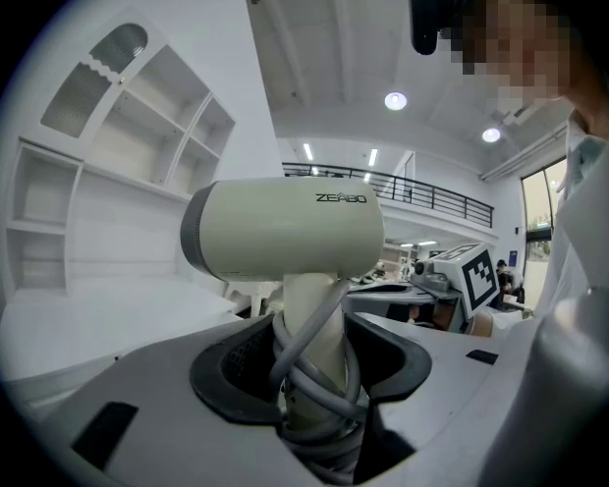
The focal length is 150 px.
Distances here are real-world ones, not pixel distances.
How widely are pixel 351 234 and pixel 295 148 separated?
5.77 metres

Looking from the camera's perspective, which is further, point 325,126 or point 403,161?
point 403,161

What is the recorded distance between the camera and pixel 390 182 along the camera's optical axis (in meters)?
4.17

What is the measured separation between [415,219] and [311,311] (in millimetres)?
4706

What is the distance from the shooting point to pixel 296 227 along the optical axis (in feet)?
0.29

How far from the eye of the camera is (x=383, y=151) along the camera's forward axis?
4.21m

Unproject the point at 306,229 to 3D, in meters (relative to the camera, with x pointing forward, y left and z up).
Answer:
(0.088, -0.001, 0.008)

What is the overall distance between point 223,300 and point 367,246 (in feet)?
2.86

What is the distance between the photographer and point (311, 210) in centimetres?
8.9

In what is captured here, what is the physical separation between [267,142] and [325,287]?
6.834 ft

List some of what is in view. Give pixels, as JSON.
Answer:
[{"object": "grey cord", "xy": [313, 380]}]

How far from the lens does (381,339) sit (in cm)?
6.8

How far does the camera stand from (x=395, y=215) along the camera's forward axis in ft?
12.17

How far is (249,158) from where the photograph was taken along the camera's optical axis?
1.42m

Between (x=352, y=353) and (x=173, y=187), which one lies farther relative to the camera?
(x=173, y=187)

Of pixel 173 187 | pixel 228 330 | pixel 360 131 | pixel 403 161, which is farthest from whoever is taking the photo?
pixel 403 161

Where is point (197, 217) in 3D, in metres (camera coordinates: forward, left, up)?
(0.088, 0.072, 0.018)

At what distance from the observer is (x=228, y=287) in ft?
4.79
